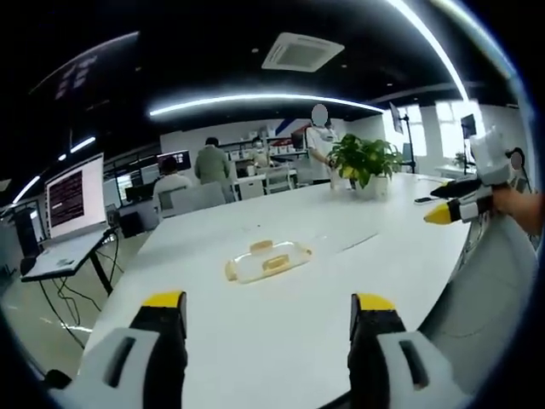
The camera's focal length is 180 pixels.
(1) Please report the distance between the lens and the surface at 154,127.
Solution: 448.8 centimeters
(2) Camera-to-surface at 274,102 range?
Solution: 495.9 centimeters
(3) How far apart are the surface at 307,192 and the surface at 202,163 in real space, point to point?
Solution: 196.5 centimeters
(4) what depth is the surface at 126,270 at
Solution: 42.6 centimeters
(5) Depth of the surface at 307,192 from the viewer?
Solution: 119.8 centimeters
